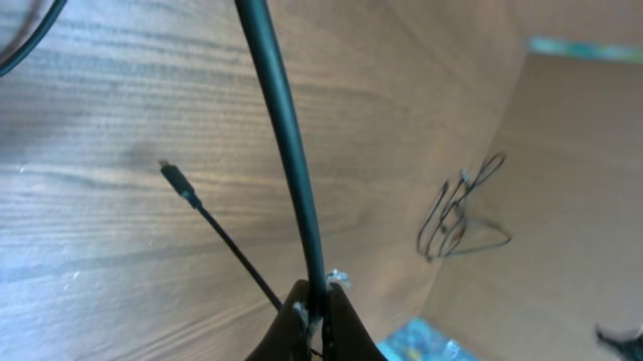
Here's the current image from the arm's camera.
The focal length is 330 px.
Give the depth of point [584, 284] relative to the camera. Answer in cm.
75.1 centimeters
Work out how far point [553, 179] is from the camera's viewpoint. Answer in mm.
796 millimeters
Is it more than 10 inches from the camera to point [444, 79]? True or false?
true
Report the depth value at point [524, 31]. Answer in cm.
74.8 centimeters
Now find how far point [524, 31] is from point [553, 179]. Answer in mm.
361 millimeters
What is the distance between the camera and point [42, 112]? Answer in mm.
193 millimeters
